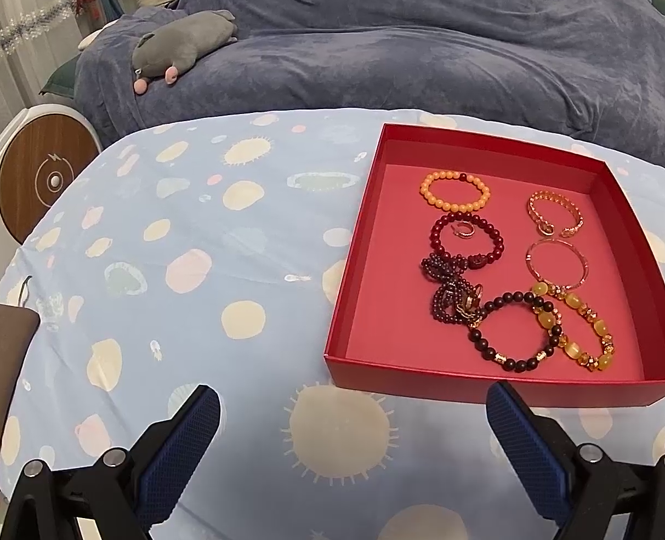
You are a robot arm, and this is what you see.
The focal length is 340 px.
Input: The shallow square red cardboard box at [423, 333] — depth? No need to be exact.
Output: 22 centimeters.
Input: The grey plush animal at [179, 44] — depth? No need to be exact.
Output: 81 centimeters.
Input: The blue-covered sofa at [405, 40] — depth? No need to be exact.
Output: 79 centimeters.
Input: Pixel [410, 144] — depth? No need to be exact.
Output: 31 centimeters.
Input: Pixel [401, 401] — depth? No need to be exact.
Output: 19 centimeters.
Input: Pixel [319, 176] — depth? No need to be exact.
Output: 34 centimeters.
